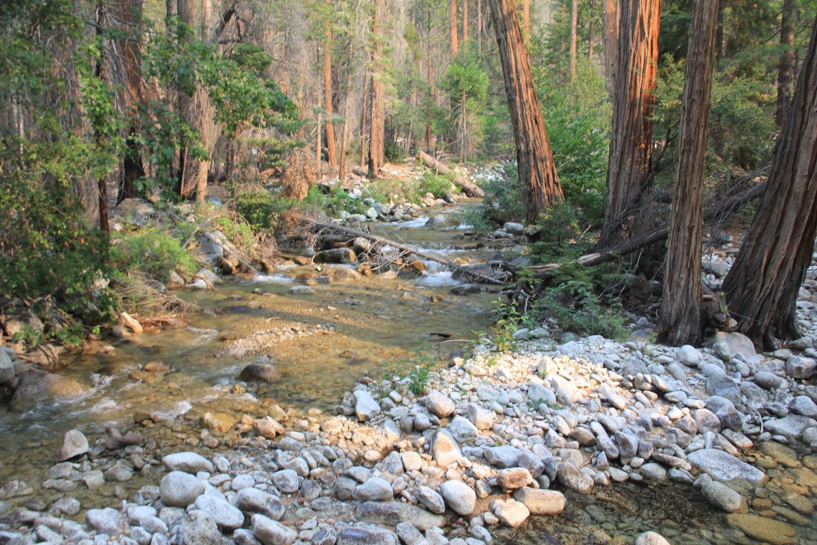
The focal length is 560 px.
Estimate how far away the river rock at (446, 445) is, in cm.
420.3
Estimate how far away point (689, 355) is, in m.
5.500
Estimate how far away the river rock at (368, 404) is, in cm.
499.6
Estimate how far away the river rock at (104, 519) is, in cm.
335.5
